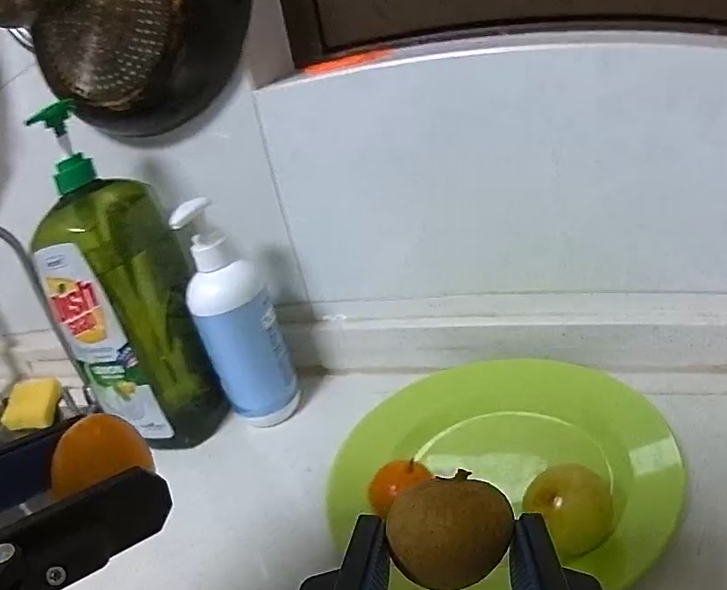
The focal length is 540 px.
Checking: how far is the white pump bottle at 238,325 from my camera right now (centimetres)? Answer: About 38 centimetres.
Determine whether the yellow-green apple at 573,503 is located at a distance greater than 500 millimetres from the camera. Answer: Nope
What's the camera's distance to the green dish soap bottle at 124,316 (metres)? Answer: 0.37 metres.
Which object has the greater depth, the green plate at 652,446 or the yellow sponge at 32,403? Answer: I think the yellow sponge.
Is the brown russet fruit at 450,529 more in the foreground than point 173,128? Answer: Yep
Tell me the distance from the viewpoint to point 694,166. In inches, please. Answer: Around 12 inches.
